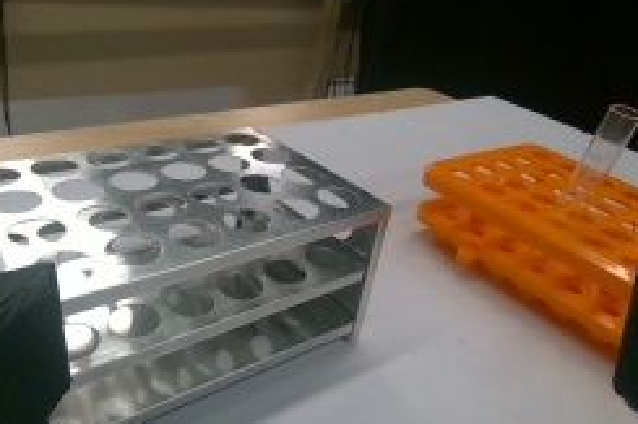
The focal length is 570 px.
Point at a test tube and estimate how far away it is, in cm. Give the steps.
Pixel: (621, 123)
Edge pixels: (573, 202), (628, 108)
Apparent size = sqrt((628 - 573)^2 + (202 - 108)^2) = 109 px
Actual size ≈ 5.1 cm
Depth = focal length * actual size / apparent size = 570 * 5.1 / 109 = 26.7 cm
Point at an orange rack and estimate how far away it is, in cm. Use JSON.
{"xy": [563, 253], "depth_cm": 28.9}
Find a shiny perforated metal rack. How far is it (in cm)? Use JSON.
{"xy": [209, 240], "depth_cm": 19.9}
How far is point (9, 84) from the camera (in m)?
1.451
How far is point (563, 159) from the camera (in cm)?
39.3
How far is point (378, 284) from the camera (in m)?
0.324
